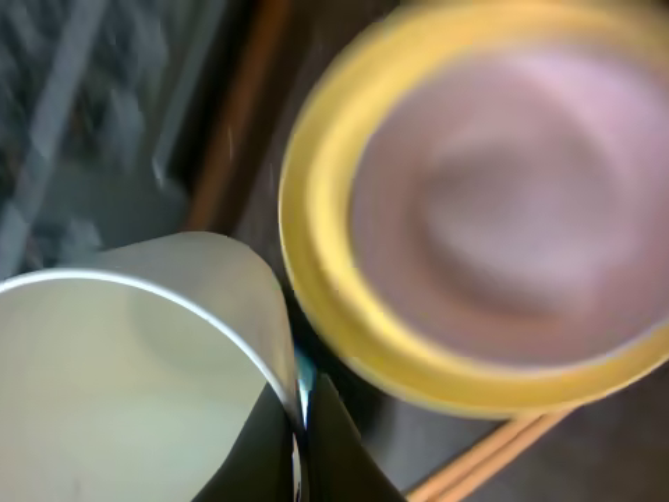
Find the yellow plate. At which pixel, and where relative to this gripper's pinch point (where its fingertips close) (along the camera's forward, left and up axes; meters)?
(315,251), offset (0.143, 0.001, 0.034)

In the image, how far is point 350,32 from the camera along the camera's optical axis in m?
0.25

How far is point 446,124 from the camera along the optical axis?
0.22 m

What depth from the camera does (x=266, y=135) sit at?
262 mm

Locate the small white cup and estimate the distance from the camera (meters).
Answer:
[87,391], 0.112 meters

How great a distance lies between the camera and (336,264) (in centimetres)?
23.7

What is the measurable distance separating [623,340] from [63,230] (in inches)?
10.12

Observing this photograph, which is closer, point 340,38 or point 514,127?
point 514,127

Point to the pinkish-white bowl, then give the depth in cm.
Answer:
(530, 195), 21.0 cm

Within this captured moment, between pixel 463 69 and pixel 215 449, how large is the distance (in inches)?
7.62

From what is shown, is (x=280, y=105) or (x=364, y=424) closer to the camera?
(x=364, y=424)

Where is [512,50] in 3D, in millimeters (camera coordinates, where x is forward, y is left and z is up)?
(208, -78, 89)

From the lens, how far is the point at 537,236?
207 millimetres

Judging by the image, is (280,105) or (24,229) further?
(280,105)

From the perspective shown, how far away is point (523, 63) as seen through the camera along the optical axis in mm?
208

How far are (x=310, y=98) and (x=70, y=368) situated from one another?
7.59 inches

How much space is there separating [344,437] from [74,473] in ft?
0.25

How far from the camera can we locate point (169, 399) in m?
0.12

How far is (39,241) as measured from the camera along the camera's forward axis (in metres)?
0.21

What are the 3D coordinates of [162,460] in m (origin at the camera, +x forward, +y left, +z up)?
(0.116, 0.046, -0.056)
